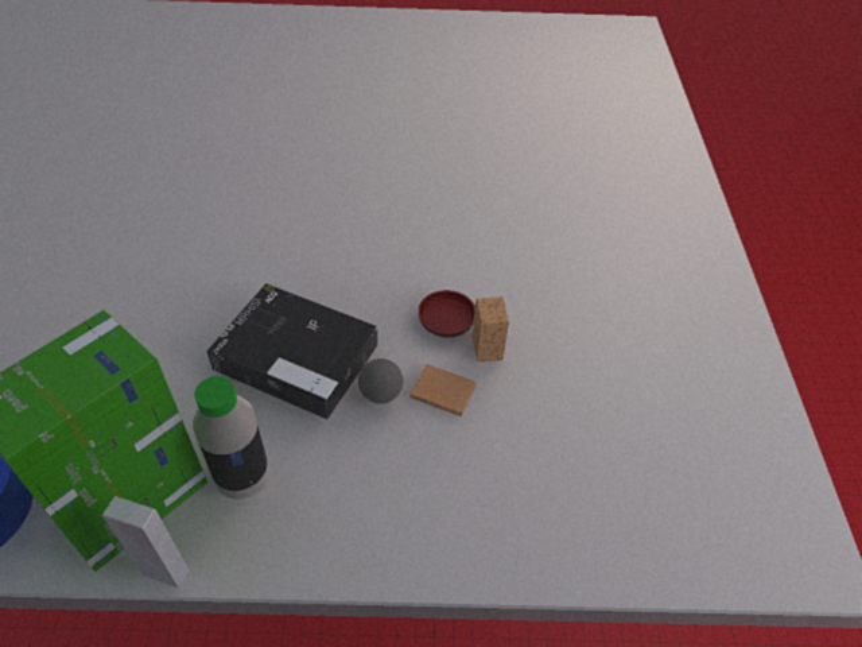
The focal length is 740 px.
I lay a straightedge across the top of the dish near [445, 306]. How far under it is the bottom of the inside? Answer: 0.9 cm
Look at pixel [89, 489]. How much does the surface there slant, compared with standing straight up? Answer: 0 degrees
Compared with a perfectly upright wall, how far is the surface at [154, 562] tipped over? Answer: 0 degrees
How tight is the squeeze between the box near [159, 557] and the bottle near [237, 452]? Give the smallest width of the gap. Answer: 6.8 cm
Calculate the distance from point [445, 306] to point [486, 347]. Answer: 8.4 cm
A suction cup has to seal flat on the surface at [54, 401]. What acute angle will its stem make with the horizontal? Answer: 90 degrees
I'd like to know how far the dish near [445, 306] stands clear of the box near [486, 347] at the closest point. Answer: 0.5 cm
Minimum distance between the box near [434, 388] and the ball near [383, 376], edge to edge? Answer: 1.1 cm
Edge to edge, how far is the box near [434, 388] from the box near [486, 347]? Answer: 2.7 cm
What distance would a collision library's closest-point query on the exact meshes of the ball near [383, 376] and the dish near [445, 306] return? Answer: 6.6 cm
